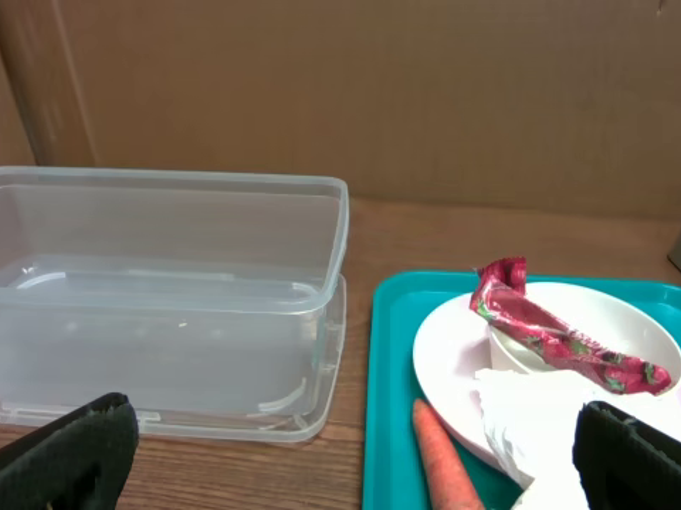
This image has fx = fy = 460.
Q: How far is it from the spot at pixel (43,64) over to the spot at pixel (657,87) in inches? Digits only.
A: 30.2
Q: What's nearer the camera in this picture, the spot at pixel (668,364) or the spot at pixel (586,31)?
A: spot at pixel (668,364)
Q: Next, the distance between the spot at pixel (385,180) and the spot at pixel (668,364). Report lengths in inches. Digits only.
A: 15.7
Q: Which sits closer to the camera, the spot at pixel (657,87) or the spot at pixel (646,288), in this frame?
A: spot at pixel (646,288)
